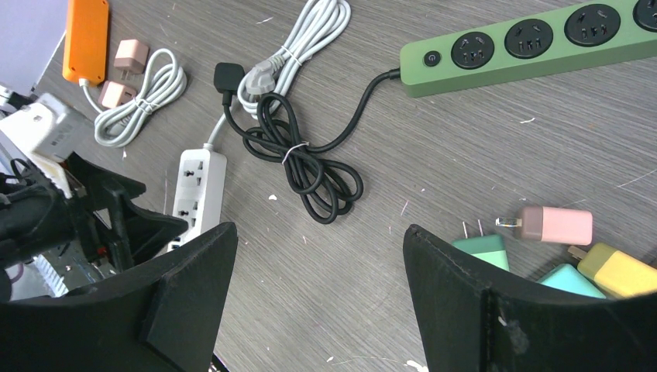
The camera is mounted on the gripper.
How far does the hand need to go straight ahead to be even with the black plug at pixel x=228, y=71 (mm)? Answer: Approx. 292 mm.
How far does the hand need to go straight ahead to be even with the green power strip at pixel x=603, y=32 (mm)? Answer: Approx. 187 mm.
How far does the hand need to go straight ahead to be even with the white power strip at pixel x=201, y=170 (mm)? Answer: Approx. 196 mm.
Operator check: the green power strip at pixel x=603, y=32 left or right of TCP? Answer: Confirmed: right.
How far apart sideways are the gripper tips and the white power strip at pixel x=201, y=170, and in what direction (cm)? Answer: Something like 14.5 cm left.
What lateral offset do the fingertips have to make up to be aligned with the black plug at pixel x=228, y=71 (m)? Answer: Should be 0.113 m left.
